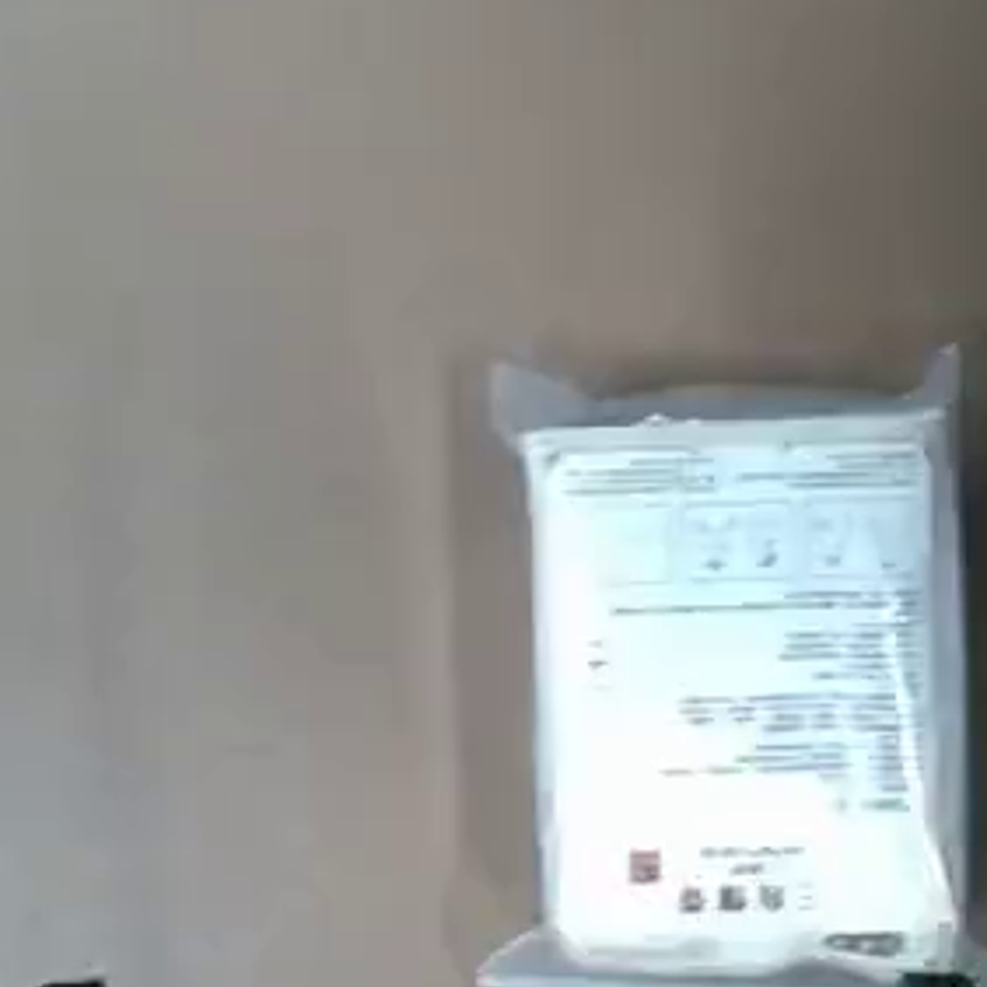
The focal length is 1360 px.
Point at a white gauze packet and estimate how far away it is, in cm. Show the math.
Position in the image: (747, 547)
Endpoints: (725, 391), (748, 972)
Apparent size = sqrt((748 - 725)^2 + (972 - 391)^2) = 581 px
Actual size: about 10.3 cm
Depth = focal length * actual size / apparent size = 1360 * 10.3 / 581 = 24.1 cm
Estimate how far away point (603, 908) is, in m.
0.236
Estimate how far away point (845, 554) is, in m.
0.230
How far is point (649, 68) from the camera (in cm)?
24.7
